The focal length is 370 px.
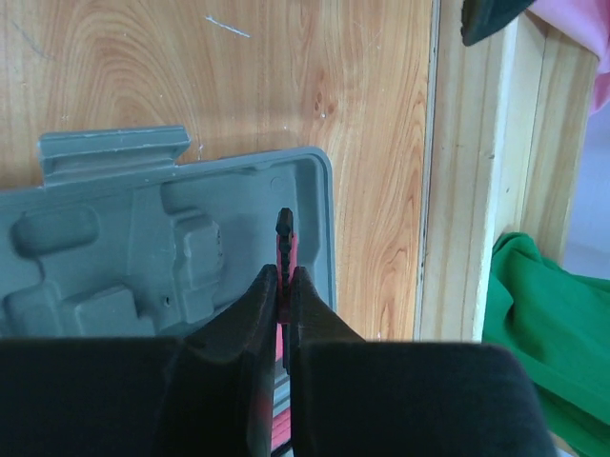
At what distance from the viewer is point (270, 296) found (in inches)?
4.31

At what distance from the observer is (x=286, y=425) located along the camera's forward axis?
19.9cm

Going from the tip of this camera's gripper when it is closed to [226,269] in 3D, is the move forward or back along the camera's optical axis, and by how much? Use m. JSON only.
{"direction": "forward", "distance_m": 0.028}

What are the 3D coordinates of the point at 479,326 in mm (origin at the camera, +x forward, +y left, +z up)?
(288, -139, -78)

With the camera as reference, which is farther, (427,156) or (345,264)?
(427,156)

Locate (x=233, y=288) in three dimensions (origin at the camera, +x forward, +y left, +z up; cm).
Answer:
(18.2, 3.4, -3.0)

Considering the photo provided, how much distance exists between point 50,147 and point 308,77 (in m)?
0.137

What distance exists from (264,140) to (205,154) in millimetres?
33

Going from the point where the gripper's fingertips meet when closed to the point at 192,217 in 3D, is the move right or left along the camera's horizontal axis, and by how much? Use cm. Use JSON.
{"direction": "left", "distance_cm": 3.9}

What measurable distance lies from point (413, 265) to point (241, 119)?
0.196m

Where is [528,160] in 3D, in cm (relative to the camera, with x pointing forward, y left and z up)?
(42.6, -26.2, 7.6)

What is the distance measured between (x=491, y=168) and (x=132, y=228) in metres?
0.226

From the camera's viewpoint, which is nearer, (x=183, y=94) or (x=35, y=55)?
(x=35, y=55)

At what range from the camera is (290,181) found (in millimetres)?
190

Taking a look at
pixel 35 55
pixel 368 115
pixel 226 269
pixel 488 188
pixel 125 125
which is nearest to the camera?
pixel 35 55

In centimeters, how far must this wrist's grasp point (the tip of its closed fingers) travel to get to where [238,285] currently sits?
4.4

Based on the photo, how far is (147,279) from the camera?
0.478 ft

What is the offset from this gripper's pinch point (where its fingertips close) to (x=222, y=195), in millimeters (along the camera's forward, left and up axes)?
(19, 30, 33)

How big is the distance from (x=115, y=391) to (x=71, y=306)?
11.5 cm

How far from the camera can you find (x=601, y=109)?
45.4cm

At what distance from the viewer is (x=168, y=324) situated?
15.5cm

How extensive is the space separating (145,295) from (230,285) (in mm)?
44

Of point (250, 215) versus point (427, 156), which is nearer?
point (250, 215)

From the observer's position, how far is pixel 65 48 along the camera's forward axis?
4.89 inches

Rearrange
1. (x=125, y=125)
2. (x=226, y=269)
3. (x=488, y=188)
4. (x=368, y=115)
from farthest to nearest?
(x=488, y=188) → (x=368, y=115) → (x=226, y=269) → (x=125, y=125)

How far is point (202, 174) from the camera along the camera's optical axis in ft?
0.514

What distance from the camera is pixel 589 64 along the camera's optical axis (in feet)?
1.220
